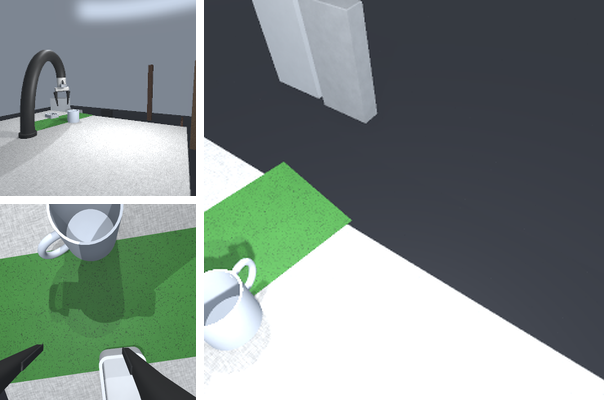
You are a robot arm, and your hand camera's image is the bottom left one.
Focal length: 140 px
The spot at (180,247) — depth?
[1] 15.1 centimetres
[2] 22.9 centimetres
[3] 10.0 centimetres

2

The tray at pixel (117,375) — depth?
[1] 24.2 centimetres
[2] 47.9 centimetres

1

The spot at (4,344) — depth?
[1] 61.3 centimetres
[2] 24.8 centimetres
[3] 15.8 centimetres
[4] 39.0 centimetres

2

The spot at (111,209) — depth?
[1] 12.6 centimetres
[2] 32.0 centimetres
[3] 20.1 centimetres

3

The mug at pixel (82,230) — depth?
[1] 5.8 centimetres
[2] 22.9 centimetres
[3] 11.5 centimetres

2

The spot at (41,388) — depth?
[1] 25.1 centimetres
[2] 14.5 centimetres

1

